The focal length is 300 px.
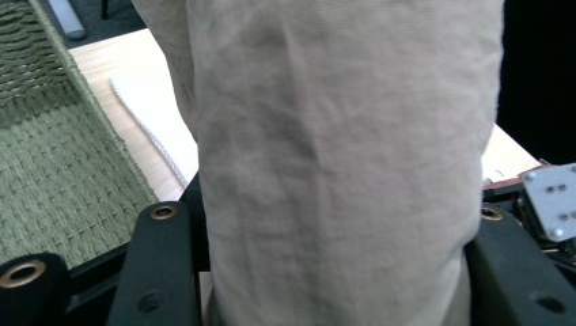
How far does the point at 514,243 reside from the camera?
68mm

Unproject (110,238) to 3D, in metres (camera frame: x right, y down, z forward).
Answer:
(-0.174, 0.074, 0.287)

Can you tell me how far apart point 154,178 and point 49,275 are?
0.284 metres

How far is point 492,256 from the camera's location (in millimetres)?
64

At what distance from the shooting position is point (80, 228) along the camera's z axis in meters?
0.287

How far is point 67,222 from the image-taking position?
0.287m

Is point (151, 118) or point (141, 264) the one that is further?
point (151, 118)

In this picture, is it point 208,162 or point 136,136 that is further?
point 136,136

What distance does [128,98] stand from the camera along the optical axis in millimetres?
368

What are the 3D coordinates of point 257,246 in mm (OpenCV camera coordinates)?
(-6, 17, 60)

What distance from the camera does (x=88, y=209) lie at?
296 millimetres

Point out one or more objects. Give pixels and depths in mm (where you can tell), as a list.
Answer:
- tan cloth (340, 156): 54 mm
- white cord (146, 128)

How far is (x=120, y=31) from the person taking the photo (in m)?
1.240

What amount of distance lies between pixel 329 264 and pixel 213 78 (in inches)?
1.70

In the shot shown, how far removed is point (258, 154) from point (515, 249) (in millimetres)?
62

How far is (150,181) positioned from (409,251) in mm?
322

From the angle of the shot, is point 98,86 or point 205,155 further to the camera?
point 98,86

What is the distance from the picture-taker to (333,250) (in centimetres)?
5.6
